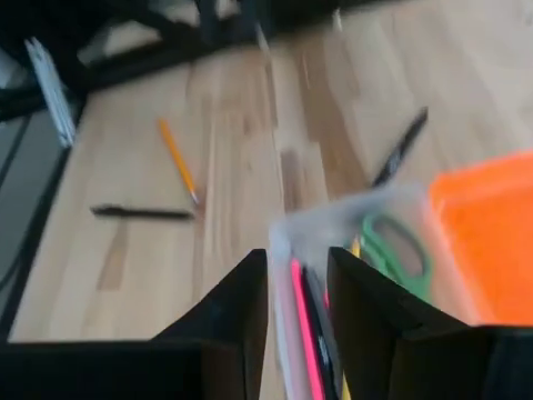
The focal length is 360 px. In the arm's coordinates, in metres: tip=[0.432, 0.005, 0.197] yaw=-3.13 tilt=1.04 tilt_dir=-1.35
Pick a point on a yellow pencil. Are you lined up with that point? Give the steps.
Yellow pencil: pixel (163, 127)
Going straight down, the gripper lands at: (368, 381)
Error right in the image ≈ -0.216 m
Error up in the image ≈ 0.326 m
Image right, in the arm's axes = (cos(yaw), sin(yaw)) = (cos(-3.13), sin(-3.13)) = (-1.000, -0.012)
Image up, in the arm's axes = (-sin(yaw), cos(yaw)) = (0.012, -1.000)
Move = error right * image right + error up * image up = -0.216 * (-1.000, -0.012) + 0.326 * (0.012, -1.000) = (0.220, -0.323) m
New position = tip + move = (0.432, 0.005) + (0.220, -0.323) = (0.652, -0.318) m
Length of the move = sqrt(0.220^2 + (-0.323)^2) = 0.391 m
Lined up (within 0.02 m)? 0.391 >= 0.02, so no
